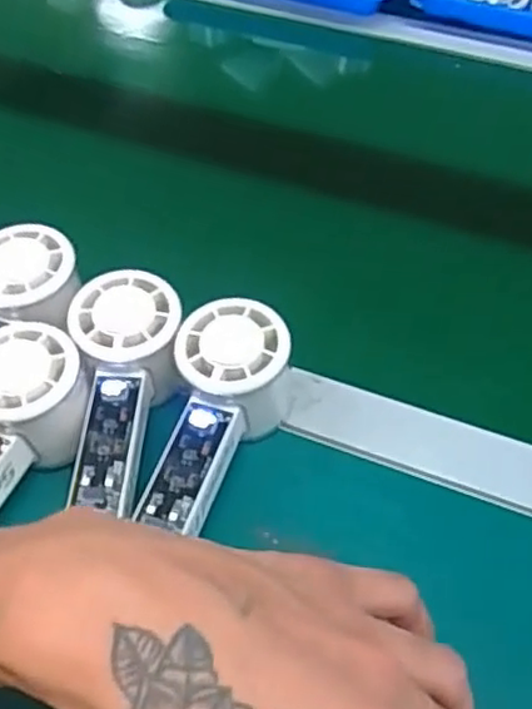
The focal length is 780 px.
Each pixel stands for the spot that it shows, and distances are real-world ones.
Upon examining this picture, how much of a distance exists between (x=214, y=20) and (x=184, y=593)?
72.1 centimetres

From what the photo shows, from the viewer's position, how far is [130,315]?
40.5 centimetres

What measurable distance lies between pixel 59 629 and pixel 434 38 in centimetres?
67.2

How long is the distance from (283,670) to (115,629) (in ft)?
0.154

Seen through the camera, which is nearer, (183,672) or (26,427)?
(183,672)

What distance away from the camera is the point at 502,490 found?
39.9 cm

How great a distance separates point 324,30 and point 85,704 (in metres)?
0.693

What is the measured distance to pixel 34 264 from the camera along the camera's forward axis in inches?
17.08

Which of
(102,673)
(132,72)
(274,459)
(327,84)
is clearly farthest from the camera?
(132,72)

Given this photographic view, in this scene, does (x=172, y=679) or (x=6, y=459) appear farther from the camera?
(x=6, y=459)

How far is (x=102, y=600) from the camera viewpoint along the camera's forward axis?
0.207 meters

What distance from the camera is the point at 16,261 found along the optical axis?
1.431ft

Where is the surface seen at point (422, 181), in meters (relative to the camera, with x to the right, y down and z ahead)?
(0.128, -0.141, 0.631)

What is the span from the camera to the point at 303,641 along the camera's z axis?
221mm

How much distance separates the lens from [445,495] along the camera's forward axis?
404 mm

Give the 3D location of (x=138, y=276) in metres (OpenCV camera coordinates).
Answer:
(-0.067, -0.041, 0.417)

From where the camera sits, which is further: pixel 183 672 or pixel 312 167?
pixel 312 167

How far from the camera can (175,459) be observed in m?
0.378

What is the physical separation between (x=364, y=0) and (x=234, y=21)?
0.441ft

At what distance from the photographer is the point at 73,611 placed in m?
0.206

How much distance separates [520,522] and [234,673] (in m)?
0.233

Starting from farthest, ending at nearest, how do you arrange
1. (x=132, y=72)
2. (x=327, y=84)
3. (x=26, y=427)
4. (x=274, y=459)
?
(x=132, y=72)
(x=327, y=84)
(x=274, y=459)
(x=26, y=427)

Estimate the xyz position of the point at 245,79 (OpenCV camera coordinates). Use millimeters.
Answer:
(-22, -315, 901)
